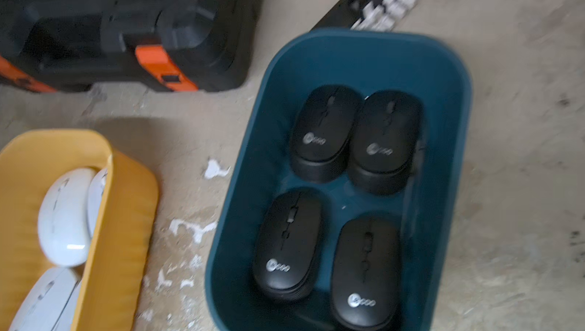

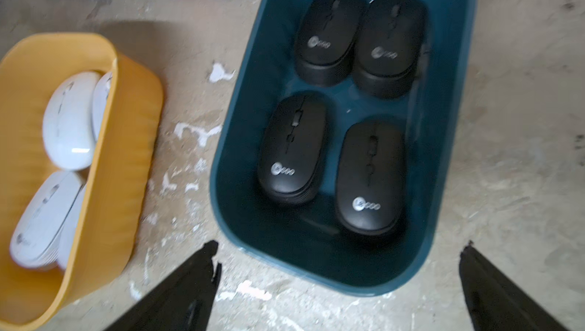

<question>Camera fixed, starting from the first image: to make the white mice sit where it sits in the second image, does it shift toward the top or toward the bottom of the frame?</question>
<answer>Toward the top</answer>
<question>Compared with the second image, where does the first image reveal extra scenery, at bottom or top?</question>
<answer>Top</answer>
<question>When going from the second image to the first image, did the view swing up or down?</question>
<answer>Up</answer>
